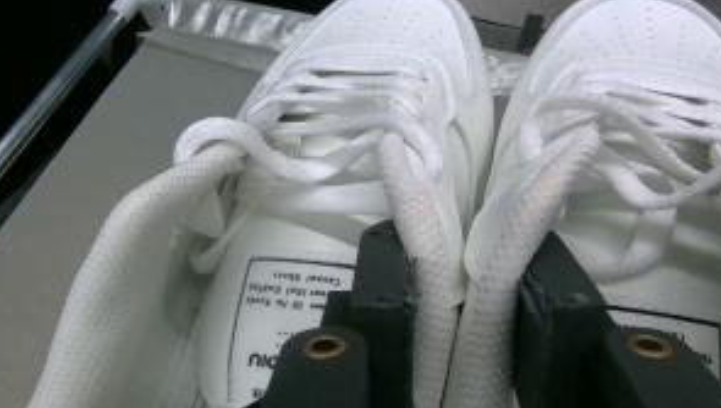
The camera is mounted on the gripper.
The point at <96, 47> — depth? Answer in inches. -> Estimated at 12in.
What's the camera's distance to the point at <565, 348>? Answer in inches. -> Roughly 3in from the viewpoint.
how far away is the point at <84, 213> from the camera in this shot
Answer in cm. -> Approximately 26cm.
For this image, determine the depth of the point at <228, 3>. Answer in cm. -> Approximately 31cm.
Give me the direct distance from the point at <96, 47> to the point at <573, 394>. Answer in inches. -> Straight line: 12in.
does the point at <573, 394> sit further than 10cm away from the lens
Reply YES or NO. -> NO
